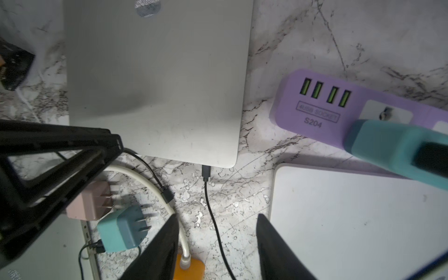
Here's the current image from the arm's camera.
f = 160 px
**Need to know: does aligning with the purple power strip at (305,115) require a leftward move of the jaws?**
no

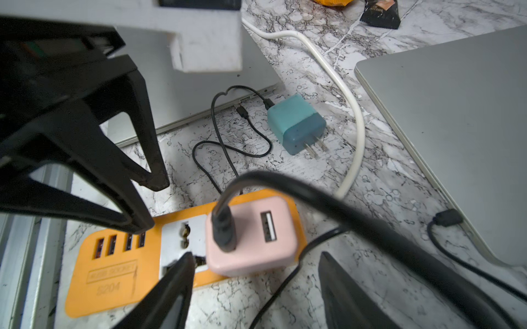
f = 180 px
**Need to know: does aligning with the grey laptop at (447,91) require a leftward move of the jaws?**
no

